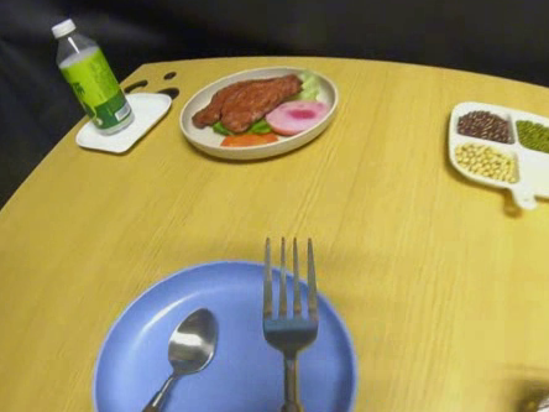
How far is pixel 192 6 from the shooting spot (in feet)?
2.313

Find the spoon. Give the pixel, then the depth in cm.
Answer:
(170,379), 28.7 cm

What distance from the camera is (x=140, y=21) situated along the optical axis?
76.4 centimetres

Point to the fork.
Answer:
(288,319)

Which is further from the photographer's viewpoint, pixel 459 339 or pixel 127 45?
pixel 127 45

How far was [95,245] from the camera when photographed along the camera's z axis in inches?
17.17

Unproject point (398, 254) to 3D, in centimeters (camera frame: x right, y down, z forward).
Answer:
(11.1, 4.8, 34.9)

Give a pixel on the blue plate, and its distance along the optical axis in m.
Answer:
(239, 387), 0.280 m

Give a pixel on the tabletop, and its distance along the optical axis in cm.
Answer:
(435, 276), 32.3 cm

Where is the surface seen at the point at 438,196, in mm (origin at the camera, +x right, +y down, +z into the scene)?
(166, -16, 392)

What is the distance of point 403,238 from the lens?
361mm

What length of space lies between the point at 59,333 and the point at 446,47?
750 mm

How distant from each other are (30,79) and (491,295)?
3.747 ft

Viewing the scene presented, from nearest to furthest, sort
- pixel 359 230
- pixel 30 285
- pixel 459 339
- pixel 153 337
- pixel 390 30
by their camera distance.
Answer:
1. pixel 459 339
2. pixel 153 337
3. pixel 359 230
4. pixel 30 285
5. pixel 390 30

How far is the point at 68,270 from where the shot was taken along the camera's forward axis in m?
0.417

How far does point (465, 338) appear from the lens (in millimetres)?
275

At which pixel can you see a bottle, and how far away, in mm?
[92, 82], 529 mm

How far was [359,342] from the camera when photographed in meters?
0.295

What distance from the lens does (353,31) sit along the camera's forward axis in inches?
26.05

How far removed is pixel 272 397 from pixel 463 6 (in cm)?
69.4

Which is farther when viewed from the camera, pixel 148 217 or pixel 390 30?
pixel 390 30

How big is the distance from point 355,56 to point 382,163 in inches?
14.67
